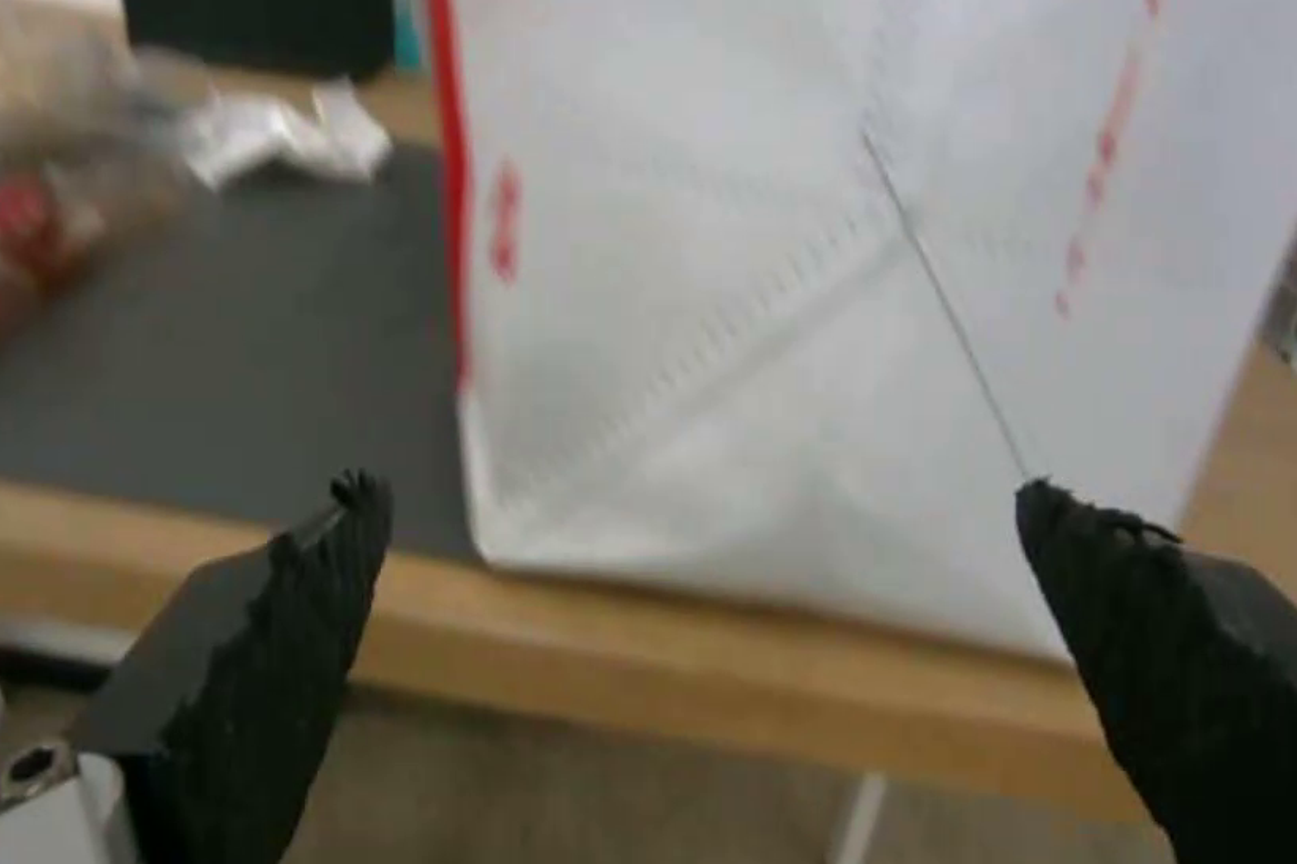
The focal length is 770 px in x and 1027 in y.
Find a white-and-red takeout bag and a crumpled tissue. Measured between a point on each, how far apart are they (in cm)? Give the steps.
White-and-red takeout bag: pixel (899, 251), depth ≈ 19.5 cm
Crumpled tissue: pixel (277, 135), depth ≈ 48.7 cm
Difference across the image ≈ 32.7 cm
Depth difference = 48.7 − 19.5 = 29.2 cm
Straight-line distance = √(difference across the image² + depth difference²) = √(32.7² + 29.2²) = 43.8 cm
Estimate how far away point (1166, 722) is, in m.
0.09
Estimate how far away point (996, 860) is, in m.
1.21
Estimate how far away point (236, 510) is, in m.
0.26
